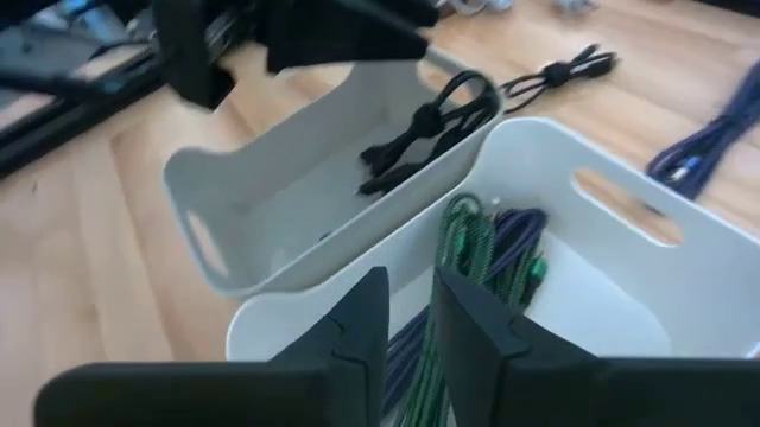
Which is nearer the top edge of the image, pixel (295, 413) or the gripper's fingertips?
the gripper's fingertips

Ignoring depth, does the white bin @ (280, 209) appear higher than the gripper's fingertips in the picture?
yes

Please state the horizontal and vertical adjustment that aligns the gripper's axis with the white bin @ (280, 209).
8.9cm left, 5.0cm down

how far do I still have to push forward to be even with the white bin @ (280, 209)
19.9cm

